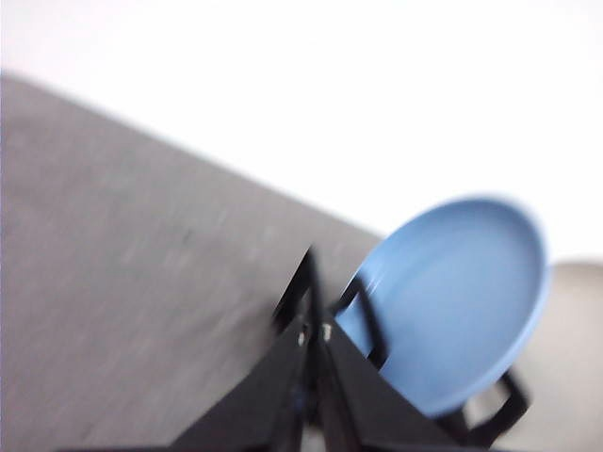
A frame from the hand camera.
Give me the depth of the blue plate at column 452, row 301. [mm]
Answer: 352 millimetres
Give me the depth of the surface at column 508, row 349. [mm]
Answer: 275 millimetres
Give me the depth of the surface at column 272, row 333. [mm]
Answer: 391 millimetres
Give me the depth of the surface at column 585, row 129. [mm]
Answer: 727 millimetres
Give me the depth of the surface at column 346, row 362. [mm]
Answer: 96 millimetres
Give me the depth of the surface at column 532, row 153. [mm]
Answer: 736 millimetres
